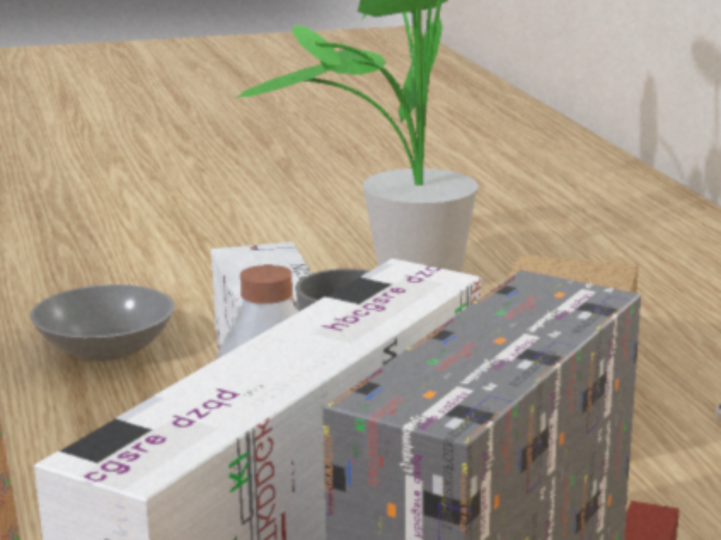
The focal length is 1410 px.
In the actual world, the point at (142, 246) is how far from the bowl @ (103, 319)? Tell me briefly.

Close to 0.7 feet.

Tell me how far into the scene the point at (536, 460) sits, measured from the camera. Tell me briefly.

Somewhere near 1.9 feet.

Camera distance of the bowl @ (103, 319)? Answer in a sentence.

I'd say 3.8 feet.

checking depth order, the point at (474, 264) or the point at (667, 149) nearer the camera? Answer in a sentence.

That's the point at (474, 264).

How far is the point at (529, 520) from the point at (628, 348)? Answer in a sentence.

I get 0.4 feet.

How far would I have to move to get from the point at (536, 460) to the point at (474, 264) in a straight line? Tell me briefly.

Approximately 2.4 feet.

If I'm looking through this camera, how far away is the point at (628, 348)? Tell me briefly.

Close to 2.1 feet.

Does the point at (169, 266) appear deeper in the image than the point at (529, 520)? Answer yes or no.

yes

